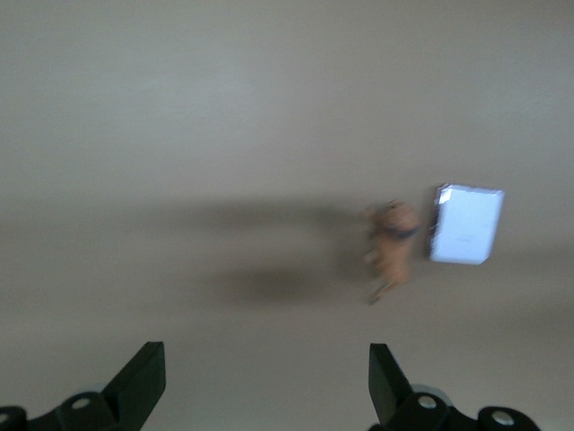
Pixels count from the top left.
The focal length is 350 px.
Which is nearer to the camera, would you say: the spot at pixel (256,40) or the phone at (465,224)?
The spot at pixel (256,40).
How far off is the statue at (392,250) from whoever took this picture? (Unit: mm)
~359 millimeters.
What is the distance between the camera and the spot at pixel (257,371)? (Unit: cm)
~40.7 centimeters.
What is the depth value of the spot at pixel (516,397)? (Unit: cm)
~48.0 centimeters.
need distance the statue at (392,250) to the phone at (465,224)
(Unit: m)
~0.113 meters.
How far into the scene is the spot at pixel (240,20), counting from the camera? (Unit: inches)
~12.9 inches.
